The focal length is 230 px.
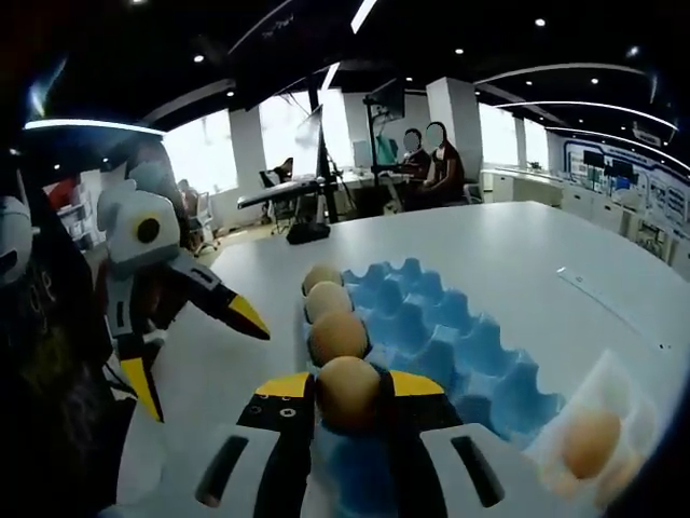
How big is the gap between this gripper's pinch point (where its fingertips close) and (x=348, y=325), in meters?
0.029

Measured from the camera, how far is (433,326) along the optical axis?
6.57 inches

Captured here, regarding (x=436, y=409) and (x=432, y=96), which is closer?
(x=436, y=409)

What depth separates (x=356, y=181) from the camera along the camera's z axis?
6.467ft

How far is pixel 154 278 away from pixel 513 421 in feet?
1.027

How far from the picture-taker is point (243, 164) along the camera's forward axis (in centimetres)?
378.6

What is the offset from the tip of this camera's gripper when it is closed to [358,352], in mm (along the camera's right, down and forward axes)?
(-5, 0, 12)

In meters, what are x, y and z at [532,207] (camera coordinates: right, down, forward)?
(0.697, -0.224, 0.640)

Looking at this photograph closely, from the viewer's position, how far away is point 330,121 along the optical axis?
378.7 centimetres

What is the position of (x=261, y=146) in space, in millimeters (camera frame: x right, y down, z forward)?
(-1707, -2331, 3736)

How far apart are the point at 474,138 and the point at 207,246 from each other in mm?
5145

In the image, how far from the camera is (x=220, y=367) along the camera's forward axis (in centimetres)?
18.0

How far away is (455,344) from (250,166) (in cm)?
465.0

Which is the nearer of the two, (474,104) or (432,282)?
(432,282)

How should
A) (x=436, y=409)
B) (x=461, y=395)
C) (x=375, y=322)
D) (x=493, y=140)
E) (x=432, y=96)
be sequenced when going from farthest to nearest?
(x=493, y=140), (x=432, y=96), (x=375, y=322), (x=461, y=395), (x=436, y=409)

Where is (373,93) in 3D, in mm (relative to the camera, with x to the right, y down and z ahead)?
(200, -1431, 1476)

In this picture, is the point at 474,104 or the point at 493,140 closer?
the point at 474,104

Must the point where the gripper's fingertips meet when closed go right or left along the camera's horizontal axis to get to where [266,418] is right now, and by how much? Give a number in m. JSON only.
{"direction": "left", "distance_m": 0.039}

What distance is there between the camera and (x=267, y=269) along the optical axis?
383 millimetres

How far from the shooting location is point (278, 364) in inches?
7.29

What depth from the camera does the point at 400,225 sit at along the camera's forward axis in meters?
0.529

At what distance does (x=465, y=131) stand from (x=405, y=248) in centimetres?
414.2

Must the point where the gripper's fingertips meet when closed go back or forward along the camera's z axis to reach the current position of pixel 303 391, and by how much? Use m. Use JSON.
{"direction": "back", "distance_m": 0.046}

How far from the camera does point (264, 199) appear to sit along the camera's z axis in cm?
61.9

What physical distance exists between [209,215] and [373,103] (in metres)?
3.449

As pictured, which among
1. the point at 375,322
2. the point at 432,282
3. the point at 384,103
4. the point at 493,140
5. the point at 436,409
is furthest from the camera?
the point at 493,140

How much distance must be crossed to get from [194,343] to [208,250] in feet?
12.026
